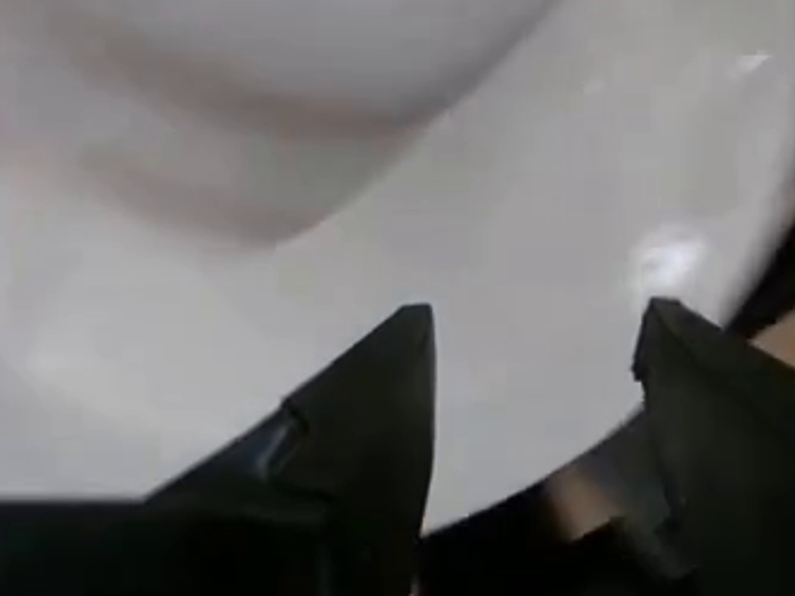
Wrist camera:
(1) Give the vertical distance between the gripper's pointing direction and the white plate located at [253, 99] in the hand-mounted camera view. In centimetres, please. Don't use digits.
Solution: Up: one centimetre.
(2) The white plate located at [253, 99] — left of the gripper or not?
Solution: Yes.
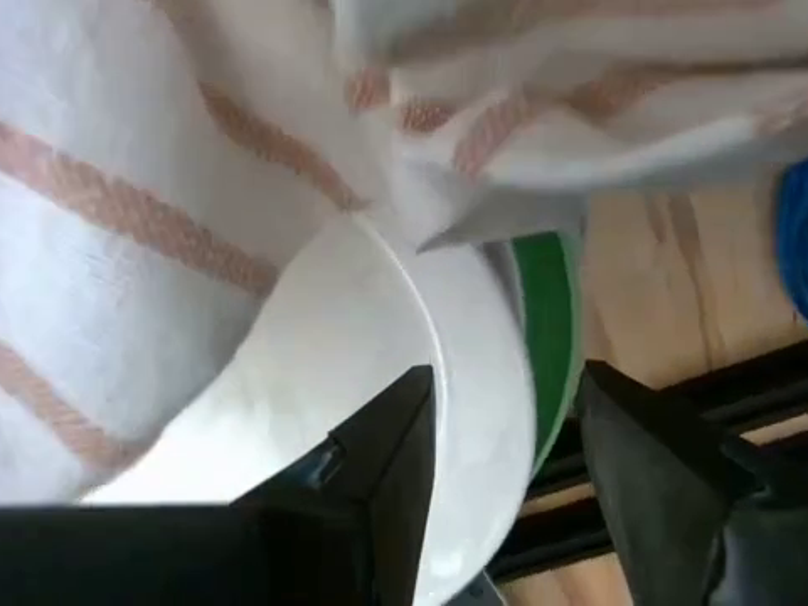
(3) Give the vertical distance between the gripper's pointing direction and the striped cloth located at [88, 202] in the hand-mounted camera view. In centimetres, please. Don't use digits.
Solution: Up: four centimetres.
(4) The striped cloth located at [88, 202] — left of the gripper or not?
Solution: Yes.
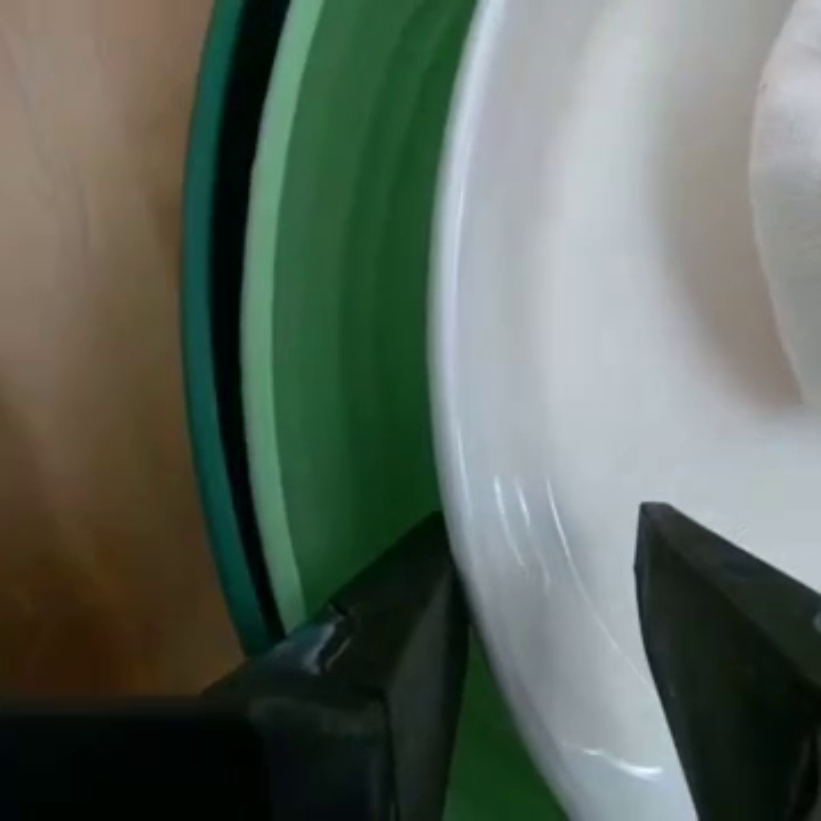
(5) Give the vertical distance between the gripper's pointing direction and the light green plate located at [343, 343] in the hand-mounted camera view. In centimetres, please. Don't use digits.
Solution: Up: three centimetres.
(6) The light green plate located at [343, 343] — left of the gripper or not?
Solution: Yes.
